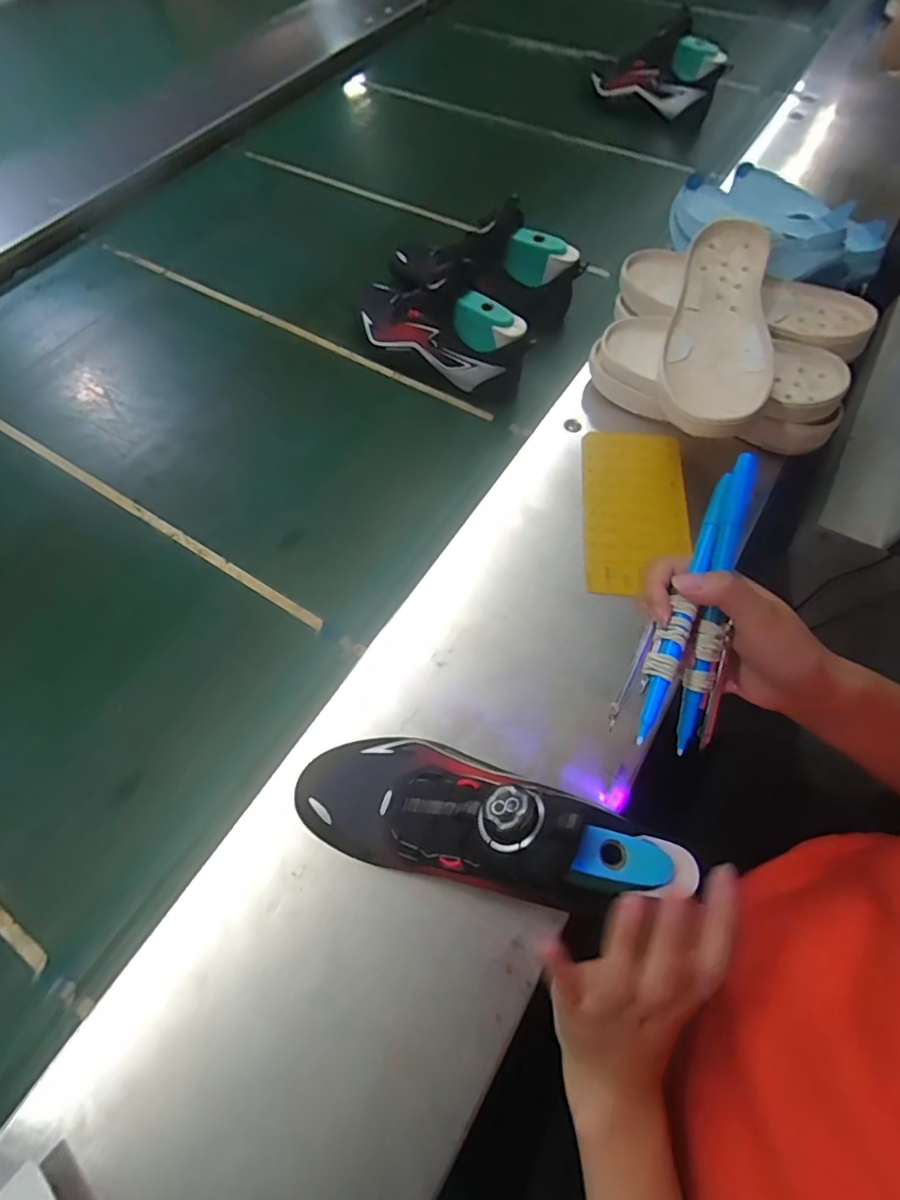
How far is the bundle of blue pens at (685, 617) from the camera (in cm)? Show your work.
Opposite edges: (738, 456), (684, 755)
Physical span ≈ 16.8 cm
Span in the image = √((738 − 684)² + (755 − 456)²) = 304 px
Focal length ≈ 530 px
Distance = focal length × physical span / span in the image = 530 × 16.8 / 304 = 29.3 cm
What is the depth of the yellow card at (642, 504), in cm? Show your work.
Opposite edges: (630, 432), (635, 596)
Physical span ≈ 15.9 cm
Span in the image = √((635 − 630)² + (596 − 432)²) = 164 px
Distance = focal length × physical span / span in the image = 530 × 15.9 / 164 = 51.4 cm
